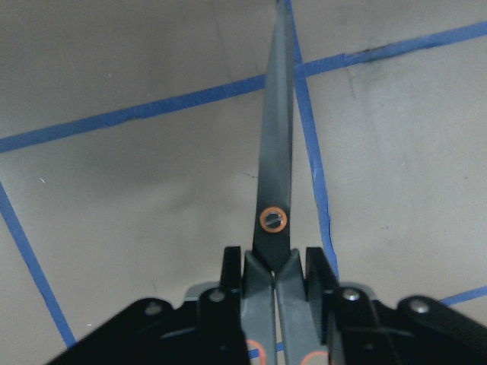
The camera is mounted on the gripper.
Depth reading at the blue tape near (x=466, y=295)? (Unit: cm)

34.1

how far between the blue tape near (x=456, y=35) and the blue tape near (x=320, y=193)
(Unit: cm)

15.9

